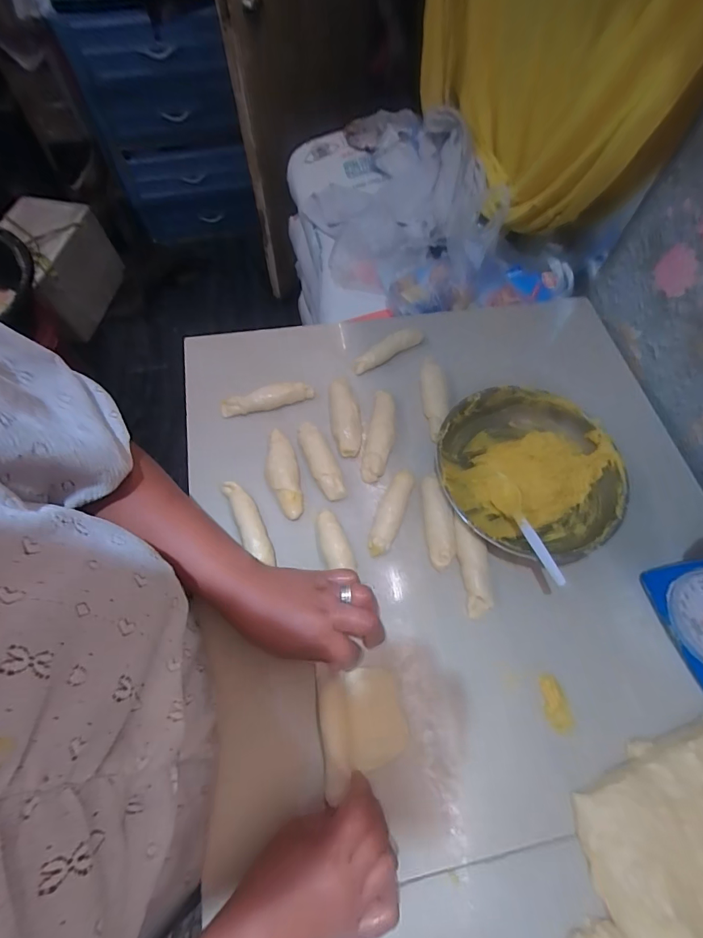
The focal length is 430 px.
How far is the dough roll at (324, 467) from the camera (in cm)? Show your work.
Edge pixels: (303, 423), (340, 500)
Physical size ~ 9.9 cm
Apparent size = sqrt((340 - 303)**2 + (500 - 423)**2) = 85 px
Distance from the camera = focal length * physical size / apparent size = 430 * 9.9 / 85 = 50.1 cm
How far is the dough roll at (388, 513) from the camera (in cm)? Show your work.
Edge pixels: (403, 470), (376, 556)
Physical size ~ 9.8 cm
Apparent size = sqrt((403 - 376)**2 + (556 - 470)**2) = 90 px
Distance from the camera = focal length * physical size / apparent size = 430 * 9.8 / 90 = 46.8 cm
